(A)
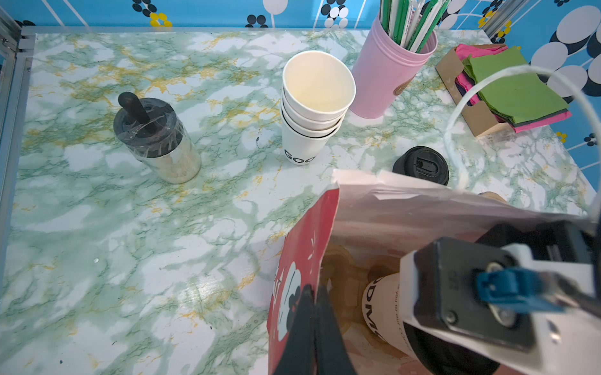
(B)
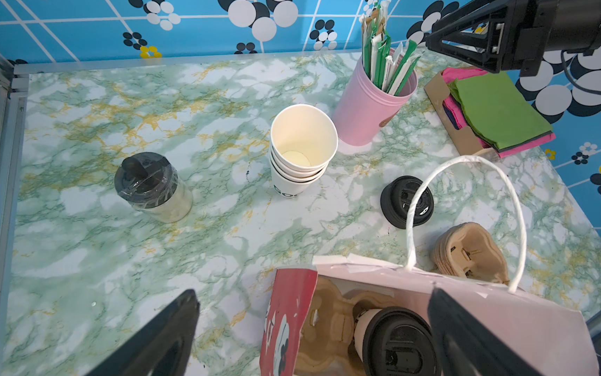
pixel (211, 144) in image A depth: 14.6 inches
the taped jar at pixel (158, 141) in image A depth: 9.8 inches
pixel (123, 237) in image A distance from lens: 12.3 inches
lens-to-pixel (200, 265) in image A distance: 12.4 inches
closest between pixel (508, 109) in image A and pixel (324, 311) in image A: pixel (324, 311) in image A
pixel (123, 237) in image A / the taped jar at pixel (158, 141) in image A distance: 6.0 inches
